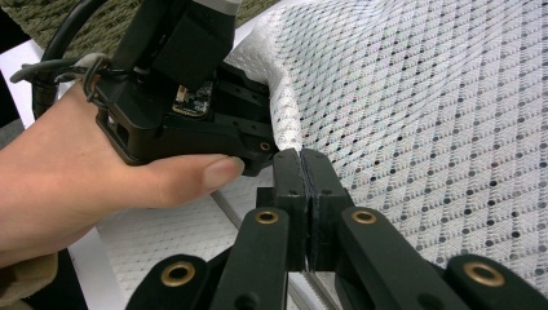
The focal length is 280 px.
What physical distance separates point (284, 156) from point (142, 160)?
0.06m

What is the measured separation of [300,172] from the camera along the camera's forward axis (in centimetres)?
9.3

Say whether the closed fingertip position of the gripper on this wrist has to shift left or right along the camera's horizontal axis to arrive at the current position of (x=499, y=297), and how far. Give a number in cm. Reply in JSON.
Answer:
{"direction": "right", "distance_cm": 3.1}

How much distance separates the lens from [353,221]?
6.8 centimetres

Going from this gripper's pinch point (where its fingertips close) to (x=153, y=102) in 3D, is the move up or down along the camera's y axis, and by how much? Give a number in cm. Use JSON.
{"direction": "up", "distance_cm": 2.9}

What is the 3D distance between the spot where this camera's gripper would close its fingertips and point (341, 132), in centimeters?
7.1

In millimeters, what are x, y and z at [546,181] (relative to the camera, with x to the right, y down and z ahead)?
(129, 13, 132)

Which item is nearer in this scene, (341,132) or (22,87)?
(341,132)

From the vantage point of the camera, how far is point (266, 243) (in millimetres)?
62

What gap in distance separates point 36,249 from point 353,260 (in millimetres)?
168

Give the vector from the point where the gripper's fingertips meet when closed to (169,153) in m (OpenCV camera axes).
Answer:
(-0.054, -0.007, 0.011)

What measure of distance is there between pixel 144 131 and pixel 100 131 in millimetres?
31

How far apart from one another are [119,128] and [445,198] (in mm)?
157

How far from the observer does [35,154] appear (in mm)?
129

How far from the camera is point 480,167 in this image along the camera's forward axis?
0.15 metres

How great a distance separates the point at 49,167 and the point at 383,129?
0.570ft

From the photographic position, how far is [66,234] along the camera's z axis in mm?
143

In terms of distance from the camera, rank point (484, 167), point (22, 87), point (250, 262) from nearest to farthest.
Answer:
point (250, 262), point (484, 167), point (22, 87)

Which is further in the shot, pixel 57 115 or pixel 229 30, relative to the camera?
pixel 57 115

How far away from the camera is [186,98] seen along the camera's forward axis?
0.421 feet

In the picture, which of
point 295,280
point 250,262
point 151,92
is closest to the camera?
point 250,262

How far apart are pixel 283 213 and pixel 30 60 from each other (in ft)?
1.62

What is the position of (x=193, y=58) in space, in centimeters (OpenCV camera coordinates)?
(-3.2, -3.9, 11.3)

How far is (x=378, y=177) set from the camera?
15.4 centimetres

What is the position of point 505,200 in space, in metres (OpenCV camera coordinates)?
(0.112, 0.022, 0.134)

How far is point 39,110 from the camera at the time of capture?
0.15m
